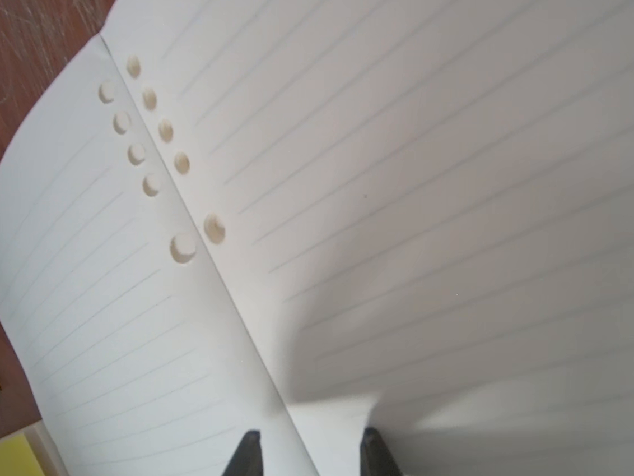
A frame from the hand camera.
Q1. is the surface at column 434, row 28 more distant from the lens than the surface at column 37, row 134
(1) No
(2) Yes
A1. 1

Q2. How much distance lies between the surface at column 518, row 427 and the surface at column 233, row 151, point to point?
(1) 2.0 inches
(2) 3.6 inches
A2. 2

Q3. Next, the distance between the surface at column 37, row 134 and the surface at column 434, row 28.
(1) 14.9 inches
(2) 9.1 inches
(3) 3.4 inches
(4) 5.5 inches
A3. 4

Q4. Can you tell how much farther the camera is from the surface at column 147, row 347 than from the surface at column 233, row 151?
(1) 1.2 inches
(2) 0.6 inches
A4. 1

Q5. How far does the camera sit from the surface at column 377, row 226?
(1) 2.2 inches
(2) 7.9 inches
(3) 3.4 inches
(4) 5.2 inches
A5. 3

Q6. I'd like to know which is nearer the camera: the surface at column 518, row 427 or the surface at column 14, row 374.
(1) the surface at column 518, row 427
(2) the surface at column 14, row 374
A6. 1

